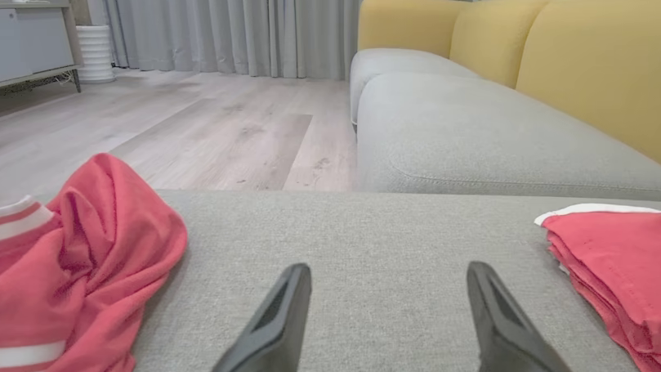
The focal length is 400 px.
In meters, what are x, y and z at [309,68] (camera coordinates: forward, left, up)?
(3.727, 0.167, 1.016)

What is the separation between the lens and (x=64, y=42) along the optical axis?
2.63 metres

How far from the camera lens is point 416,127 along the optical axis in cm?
79.7

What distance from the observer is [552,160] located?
0.64m

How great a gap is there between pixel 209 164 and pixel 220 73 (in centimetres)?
232.9

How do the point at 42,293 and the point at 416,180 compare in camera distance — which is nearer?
the point at 42,293

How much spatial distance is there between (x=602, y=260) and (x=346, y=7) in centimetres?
364.6

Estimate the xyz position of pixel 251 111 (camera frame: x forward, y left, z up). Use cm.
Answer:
(246.0, 44.2, 41.7)

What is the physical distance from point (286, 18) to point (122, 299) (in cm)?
367.9

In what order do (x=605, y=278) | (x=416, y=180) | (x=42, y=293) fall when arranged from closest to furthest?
(x=42, y=293) < (x=605, y=278) < (x=416, y=180)

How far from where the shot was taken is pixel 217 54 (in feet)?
12.24

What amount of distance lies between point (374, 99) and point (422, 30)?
1.74 metres

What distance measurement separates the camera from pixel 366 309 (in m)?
0.24

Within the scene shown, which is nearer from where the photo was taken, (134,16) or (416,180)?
(416,180)

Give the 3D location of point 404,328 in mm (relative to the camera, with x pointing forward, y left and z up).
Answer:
(227, -44, -85)

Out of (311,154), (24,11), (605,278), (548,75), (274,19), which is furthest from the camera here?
(274,19)

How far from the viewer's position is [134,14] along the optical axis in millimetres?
3644

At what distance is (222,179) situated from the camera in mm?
1493

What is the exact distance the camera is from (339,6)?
3553 millimetres

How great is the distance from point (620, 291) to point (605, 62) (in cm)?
102.5

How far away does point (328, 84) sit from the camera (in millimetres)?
3480

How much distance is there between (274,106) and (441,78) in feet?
4.78
